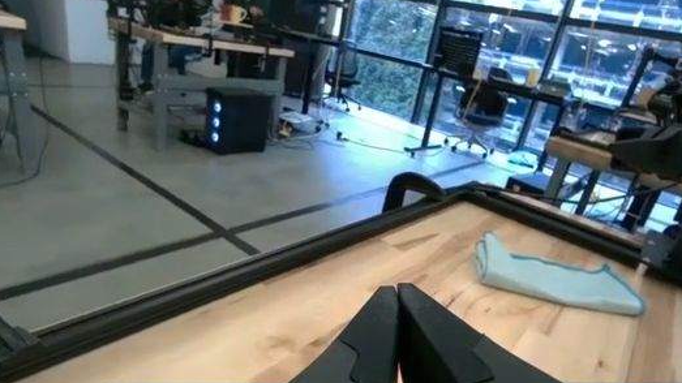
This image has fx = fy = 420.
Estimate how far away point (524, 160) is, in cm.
413.5
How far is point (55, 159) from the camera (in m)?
2.582
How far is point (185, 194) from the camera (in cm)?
249.0
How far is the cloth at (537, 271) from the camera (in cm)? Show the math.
Physical size: about 21.3 cm
Edges: (474, 255), (643, 300)
Apparent size = sqrt((643 - 474)^2 + (300 - 255)^2) = 175 px
Distance = focal length * physical size / apparent size = 420 * 21.3 / 175 = 51.1 cm
